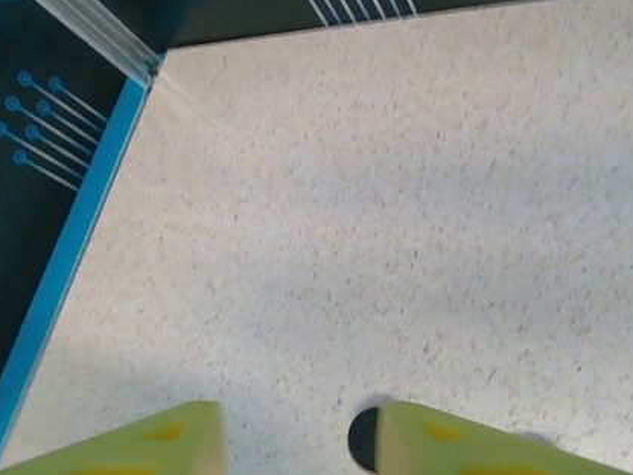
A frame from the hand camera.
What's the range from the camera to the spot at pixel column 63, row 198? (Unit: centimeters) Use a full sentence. The z-distance from the camera to the spot at pixel column 63, row 198 is 79.4 cm.
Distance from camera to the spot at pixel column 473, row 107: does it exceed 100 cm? nope
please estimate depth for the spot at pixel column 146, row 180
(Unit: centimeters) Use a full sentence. From where the picture was taken, the spot at pixel column 146, row 180 is about 73.5 cm away.
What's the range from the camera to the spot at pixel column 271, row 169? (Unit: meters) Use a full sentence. The range from the camera to the spot at pixel column 271, row 169 is 0.644 m.
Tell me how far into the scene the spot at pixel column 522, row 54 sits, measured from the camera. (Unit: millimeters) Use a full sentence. The estimated depth of the spot at pixel column 522, row 54 from the camera is 553 mm.
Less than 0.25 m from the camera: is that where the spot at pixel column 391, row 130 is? nope
